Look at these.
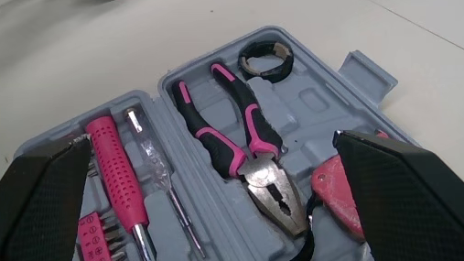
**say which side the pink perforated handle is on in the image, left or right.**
left

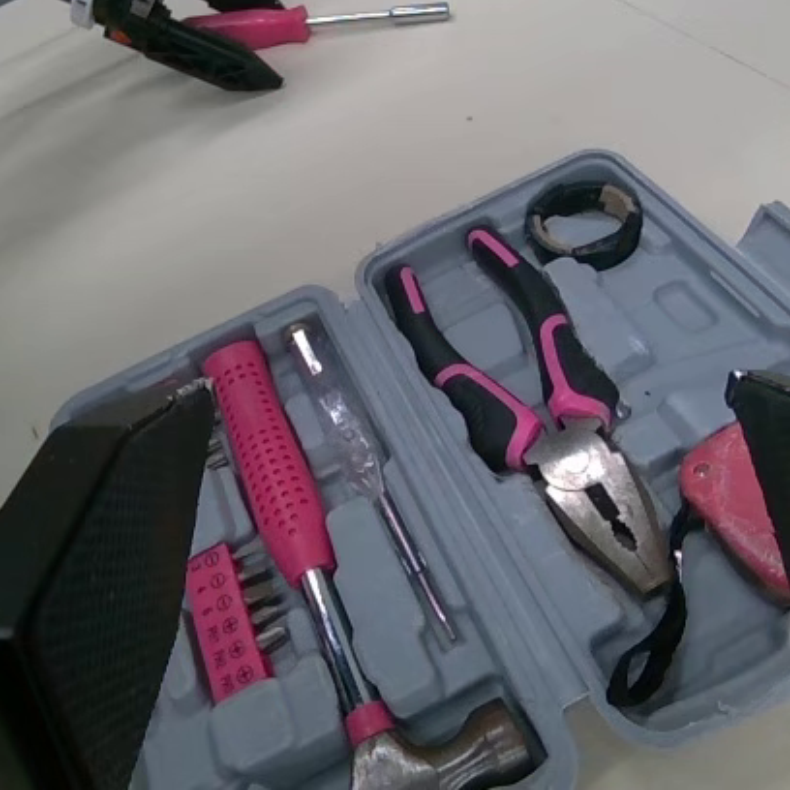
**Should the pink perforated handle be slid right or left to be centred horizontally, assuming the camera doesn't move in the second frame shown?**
right

